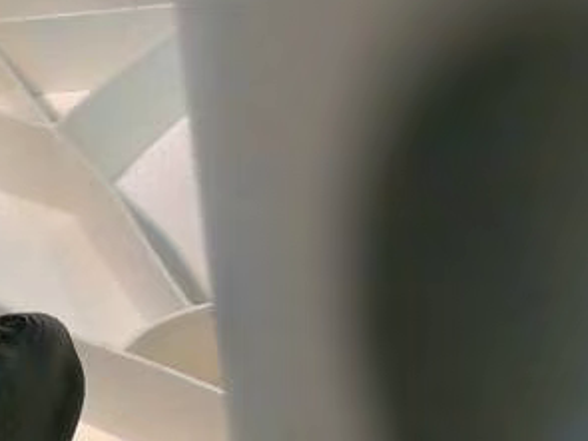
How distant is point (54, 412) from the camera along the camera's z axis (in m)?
0.089

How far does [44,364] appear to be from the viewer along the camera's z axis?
8.7cm

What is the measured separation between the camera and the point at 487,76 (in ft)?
0.176

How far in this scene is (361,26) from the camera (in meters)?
0.054

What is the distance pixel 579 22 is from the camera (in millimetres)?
53

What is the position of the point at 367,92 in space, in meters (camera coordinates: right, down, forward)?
(0.005, -0.009, 0.055)

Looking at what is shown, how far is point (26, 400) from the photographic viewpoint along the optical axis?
81 mm

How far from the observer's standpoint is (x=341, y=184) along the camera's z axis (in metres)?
0.057

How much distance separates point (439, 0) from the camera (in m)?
0.053

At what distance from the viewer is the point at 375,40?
0.178ft
